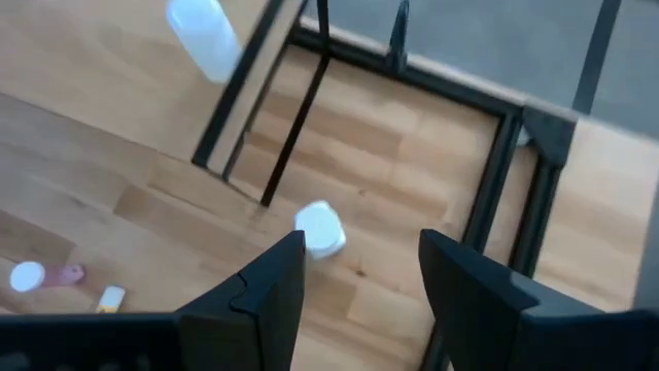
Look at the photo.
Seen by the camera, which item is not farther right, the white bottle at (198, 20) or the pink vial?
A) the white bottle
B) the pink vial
B
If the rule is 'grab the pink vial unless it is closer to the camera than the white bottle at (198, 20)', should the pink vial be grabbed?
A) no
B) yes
B
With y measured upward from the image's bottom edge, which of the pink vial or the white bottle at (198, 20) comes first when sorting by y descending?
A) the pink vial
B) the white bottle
B
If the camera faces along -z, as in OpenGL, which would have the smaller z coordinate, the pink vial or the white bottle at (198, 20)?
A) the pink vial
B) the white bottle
A
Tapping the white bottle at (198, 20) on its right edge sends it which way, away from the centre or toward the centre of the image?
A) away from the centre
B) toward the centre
A
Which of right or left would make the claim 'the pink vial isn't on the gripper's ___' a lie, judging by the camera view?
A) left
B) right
A
